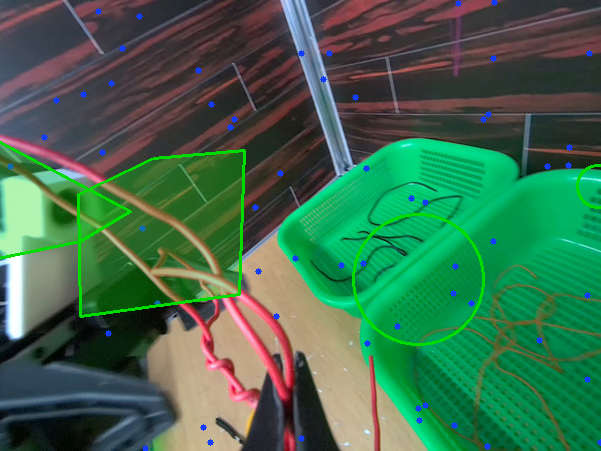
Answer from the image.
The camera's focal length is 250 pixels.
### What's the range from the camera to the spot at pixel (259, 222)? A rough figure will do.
75 cm.

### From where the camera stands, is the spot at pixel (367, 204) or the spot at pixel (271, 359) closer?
The spot at pixel (271, 359).

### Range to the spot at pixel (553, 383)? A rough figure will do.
29 cm.

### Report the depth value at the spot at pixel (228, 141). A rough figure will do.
63 cm.

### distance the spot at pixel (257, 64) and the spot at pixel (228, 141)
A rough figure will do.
19 cm.

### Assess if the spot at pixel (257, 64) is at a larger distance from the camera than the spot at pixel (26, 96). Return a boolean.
True

